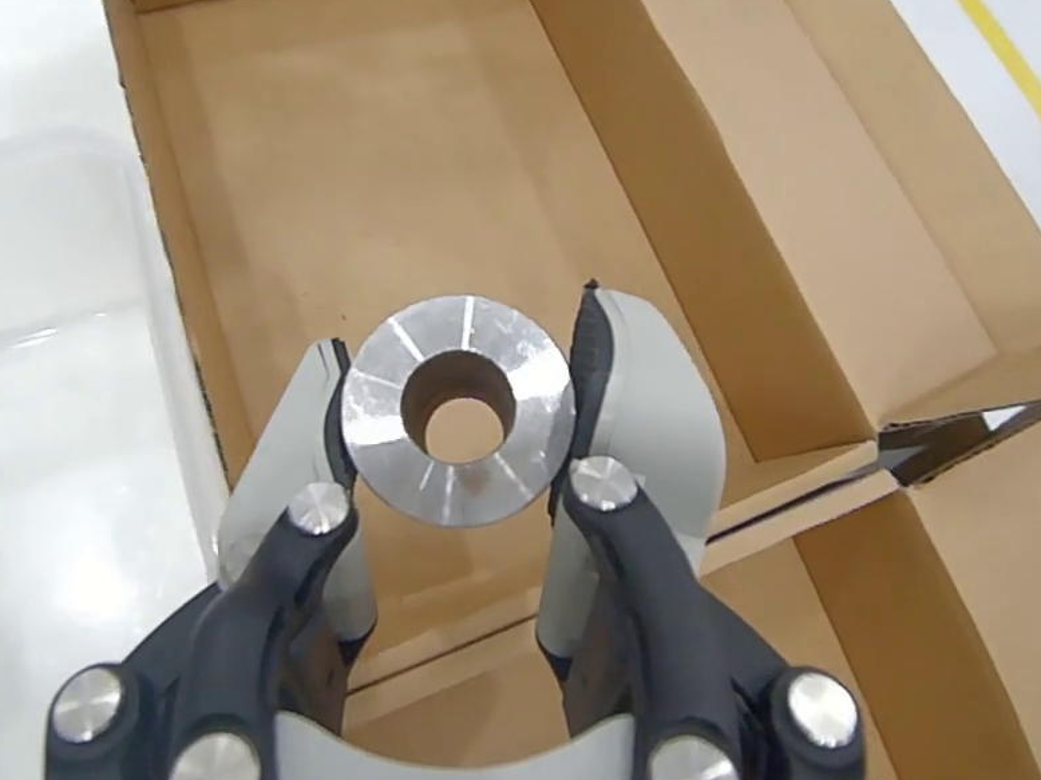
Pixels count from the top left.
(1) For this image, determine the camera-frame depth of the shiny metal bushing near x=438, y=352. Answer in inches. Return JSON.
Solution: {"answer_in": 4.3}
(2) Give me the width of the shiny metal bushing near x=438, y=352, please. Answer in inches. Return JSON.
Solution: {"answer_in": 1.5}
